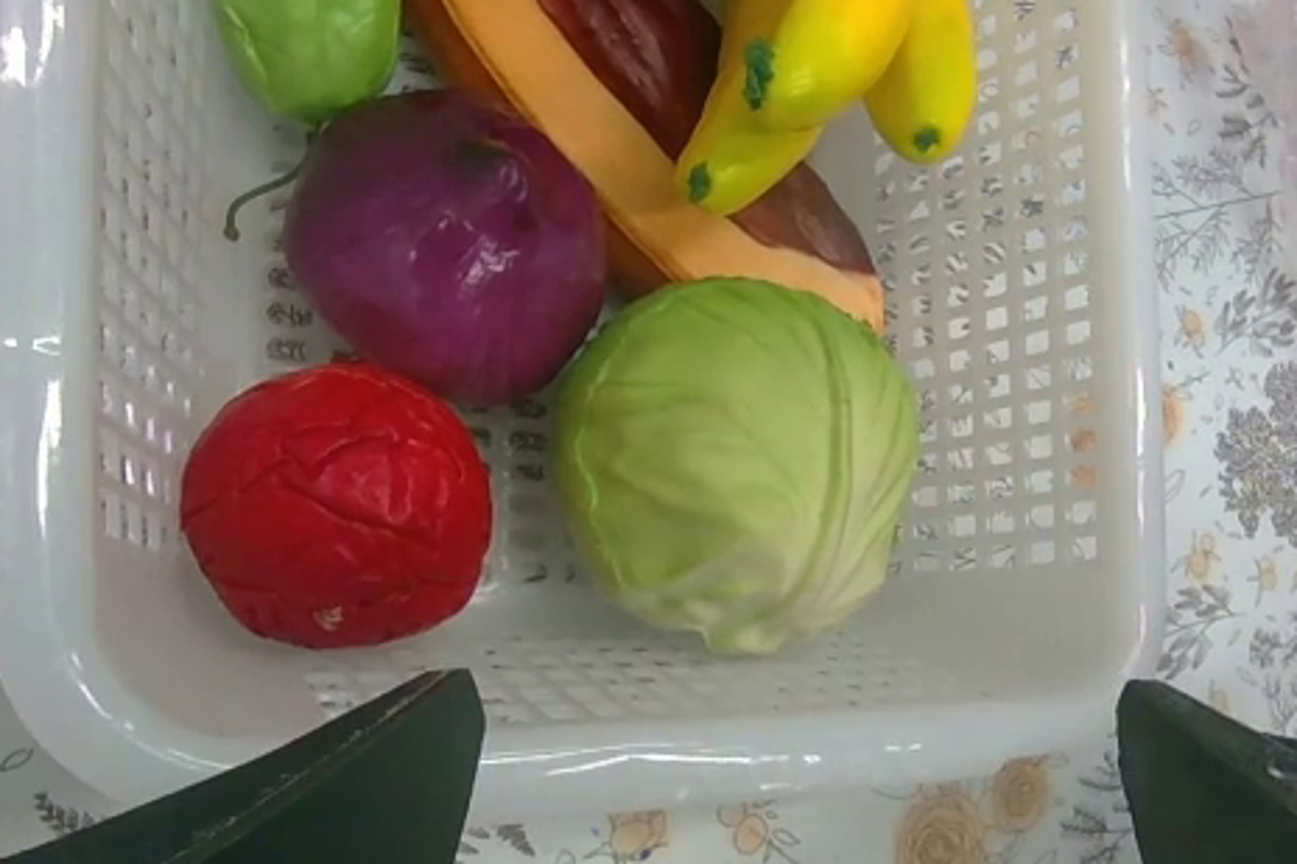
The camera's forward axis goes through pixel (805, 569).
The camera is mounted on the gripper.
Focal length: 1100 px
<question>From the gripper camera's point of view, where exactly is the purple onion? Please answer with x, y, z in millimetres using the axes x forward, y left, z up.</question>
<answer>(245, 81, 75)</answer>
<question>Where would the pale green cabbage be in the camera's coordinate system (x forward, y left, z up)? Give x, y, z in millimetres.</question>
<answer>(254, 16, 32)</answer>
